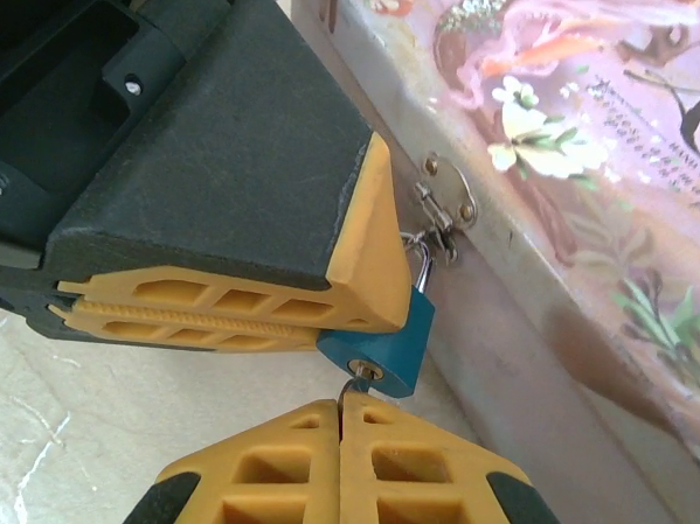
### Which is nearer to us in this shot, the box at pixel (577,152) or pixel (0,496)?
the box at pixel (577,152)

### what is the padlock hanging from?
it's hanging from the metal latch on the side of the flowery box.

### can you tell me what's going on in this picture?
two black and orange grippers are at a blue padlock with a key in it, which hangs from the metal latch of a box decorated with flowers.

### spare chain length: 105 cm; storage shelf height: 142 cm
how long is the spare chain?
the spare chain is 105 cm long.

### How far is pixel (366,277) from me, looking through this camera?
0.078 m

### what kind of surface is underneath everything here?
a pale, marbled surface

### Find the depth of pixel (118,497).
0.139 m

